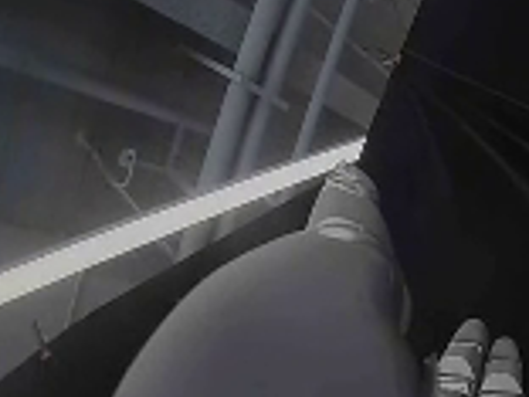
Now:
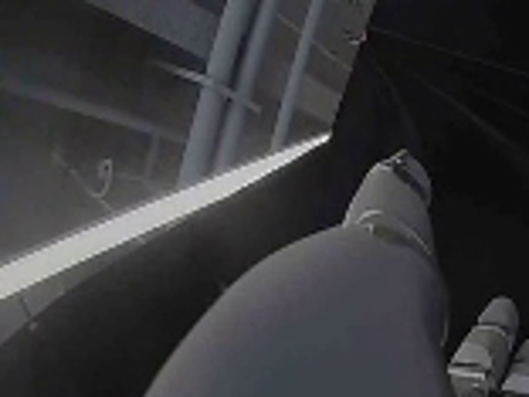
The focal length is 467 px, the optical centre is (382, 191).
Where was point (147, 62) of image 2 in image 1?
[175, 52]
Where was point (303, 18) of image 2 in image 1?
[337, 15]
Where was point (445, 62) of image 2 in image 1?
[483, 100]
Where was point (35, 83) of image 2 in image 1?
[60, 68]
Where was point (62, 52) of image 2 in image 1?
[89, 38]
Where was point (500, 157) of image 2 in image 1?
out of view
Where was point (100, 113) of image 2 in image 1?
[125, 101]
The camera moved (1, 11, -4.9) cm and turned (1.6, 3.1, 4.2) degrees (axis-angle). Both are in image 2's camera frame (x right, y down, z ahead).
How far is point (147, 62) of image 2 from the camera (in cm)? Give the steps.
Same point in image 1: (175, 52)
Lens distortion: too large to triangulate
Depth ≈ 219.5 cm
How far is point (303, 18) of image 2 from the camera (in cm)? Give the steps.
Same point in image 1: (337, 15)
Lens distortion: too large to triangulate
Depth ≈ 283.1 cm
